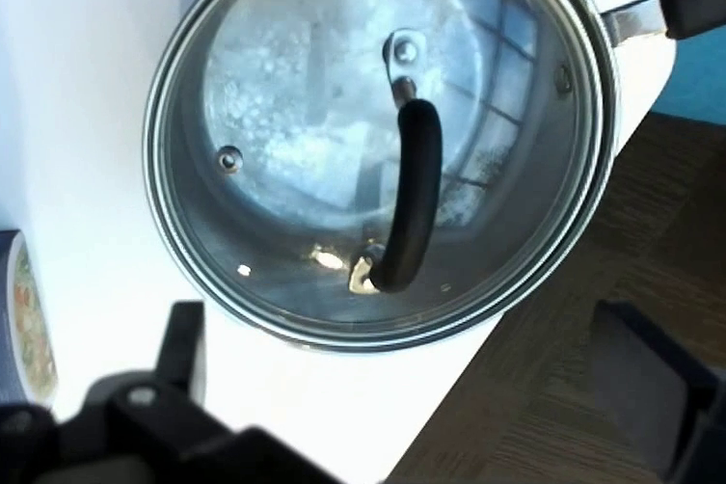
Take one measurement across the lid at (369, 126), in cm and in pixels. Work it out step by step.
Real size ≈ 17.4 cm
Opposite edges: (147, 126), (609, 126)
Size in pixels = 609 - 147 = 462 px
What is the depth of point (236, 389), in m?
0.416
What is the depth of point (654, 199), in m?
1.088
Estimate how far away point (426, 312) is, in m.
0.293
